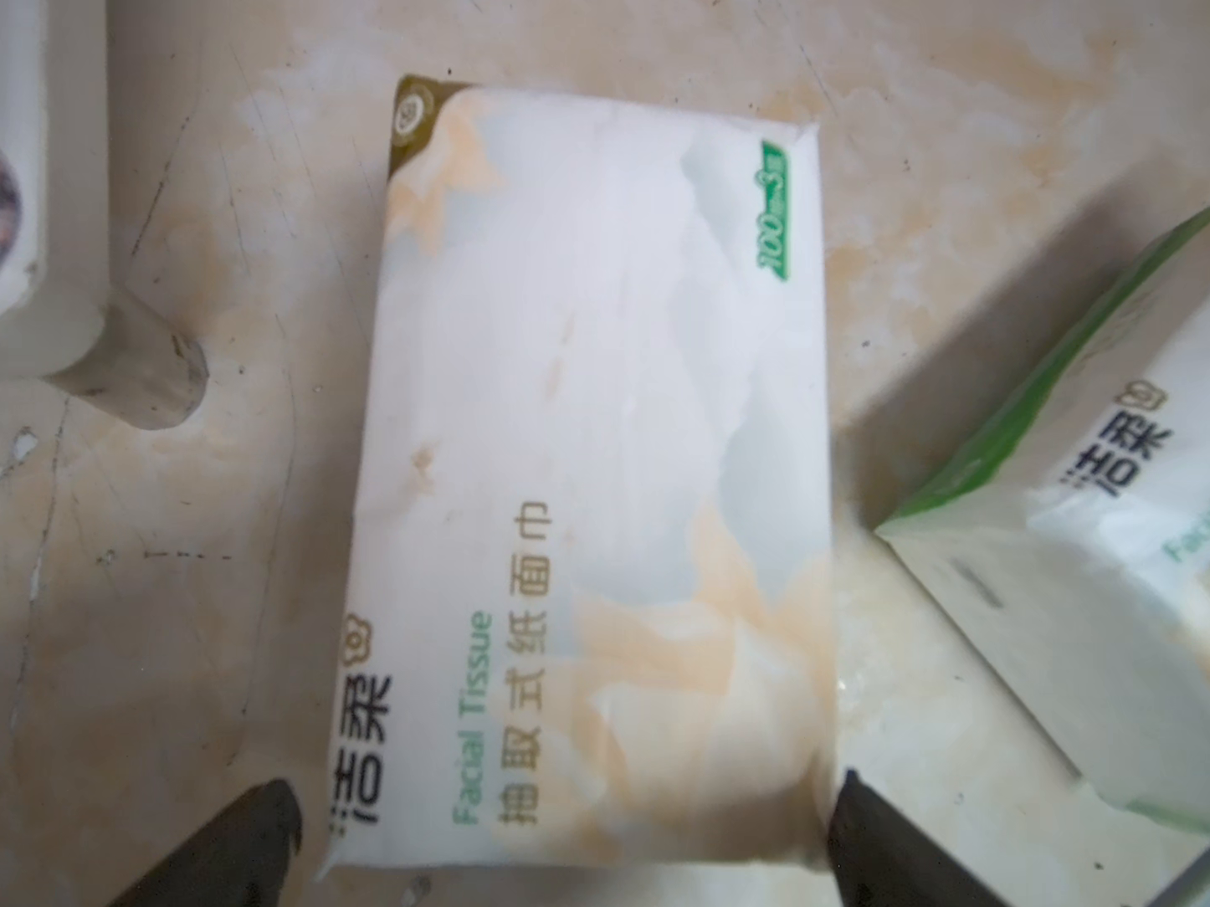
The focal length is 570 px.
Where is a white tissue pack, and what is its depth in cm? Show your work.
Position in the image: (585, 705)
Edge pixels: (573, 863), (622, 102)
Span in pixels = √((622 − 573)² + (863 − 102)²) = 763 px
Physical span ≈ 12.7 cm
Depth = focal length × physical span ÷ span in pixels = 570 × 12.7 ÷ 763 = 9.5 cm
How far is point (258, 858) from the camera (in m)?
0.090
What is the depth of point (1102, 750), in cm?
13.6
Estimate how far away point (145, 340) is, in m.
0.123
